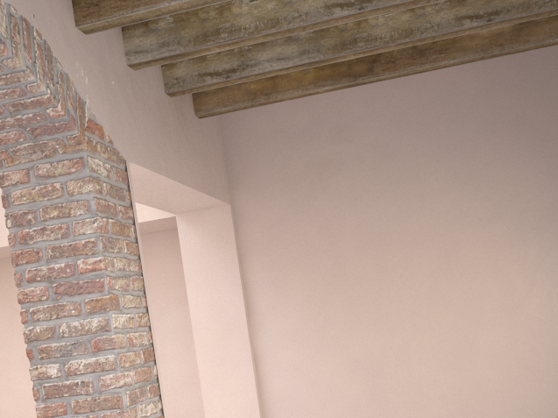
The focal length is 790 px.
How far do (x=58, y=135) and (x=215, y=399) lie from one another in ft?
8.71

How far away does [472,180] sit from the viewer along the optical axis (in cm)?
519

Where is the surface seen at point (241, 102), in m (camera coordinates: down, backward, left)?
(-0.60, -4.86, 0.22)

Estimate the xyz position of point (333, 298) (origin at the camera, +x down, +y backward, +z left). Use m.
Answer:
(0.59, -5.28, -0.36)

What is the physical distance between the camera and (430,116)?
5.28 metres

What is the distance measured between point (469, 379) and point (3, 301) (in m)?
3.80

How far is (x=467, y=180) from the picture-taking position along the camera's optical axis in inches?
205

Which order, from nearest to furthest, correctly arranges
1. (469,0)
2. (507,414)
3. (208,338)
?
(469,0) → (507,414) → (208,338)

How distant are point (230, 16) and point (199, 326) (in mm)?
2281

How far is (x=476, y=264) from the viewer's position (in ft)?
16.8

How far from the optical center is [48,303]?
3169 millimetres

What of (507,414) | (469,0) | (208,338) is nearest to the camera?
(469,0)

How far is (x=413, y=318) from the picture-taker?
16.9ft

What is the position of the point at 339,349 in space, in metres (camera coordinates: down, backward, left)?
(0.92, -5.24, -0.41)

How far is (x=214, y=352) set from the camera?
5.32m

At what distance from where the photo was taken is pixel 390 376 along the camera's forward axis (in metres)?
5.15

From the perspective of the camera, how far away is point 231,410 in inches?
207

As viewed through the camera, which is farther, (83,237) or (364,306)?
(364,306)

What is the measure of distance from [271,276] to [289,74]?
1.32 m

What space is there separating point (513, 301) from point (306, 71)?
6.26 feet

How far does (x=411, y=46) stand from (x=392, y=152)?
2.63ft
